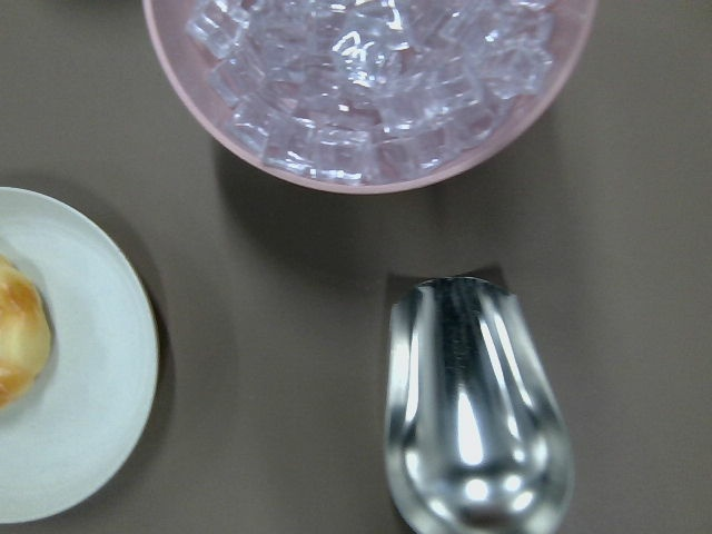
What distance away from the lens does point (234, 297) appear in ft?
1.07

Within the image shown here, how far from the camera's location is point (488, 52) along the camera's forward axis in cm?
24.9

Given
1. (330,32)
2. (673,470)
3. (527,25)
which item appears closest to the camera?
(527,25)

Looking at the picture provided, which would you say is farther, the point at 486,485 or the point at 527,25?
the point at 486,485

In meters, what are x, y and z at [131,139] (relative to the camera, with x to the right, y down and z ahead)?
(-0.145, -0.081, 0.330)

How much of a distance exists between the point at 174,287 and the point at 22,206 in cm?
10.9

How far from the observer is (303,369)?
12.69 inches

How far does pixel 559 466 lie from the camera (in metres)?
0.28

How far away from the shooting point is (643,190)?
30.9cm

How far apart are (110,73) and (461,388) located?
11.51 inches

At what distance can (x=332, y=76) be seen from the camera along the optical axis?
0.853 feet

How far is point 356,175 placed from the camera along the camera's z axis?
23.9 cm

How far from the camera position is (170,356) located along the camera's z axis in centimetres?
32.9

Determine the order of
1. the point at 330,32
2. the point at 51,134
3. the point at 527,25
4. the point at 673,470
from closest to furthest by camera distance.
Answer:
the point at 527,25 < the point at 330,32 < the point at 673,470 < the point at 51,134

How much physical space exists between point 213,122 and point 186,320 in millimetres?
148

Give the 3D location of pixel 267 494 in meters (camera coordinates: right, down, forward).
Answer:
(-0.057, 0.144, 0.324)

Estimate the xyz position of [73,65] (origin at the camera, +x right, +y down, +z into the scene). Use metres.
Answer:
(-0.183, -0.130, 0.332)

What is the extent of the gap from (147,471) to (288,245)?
172 millimetres

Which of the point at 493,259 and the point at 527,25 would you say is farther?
the point at 493,259

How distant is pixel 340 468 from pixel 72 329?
194mm

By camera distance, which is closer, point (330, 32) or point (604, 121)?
point (330, 32)

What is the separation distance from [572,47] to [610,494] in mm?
256

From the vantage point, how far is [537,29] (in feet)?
0.79
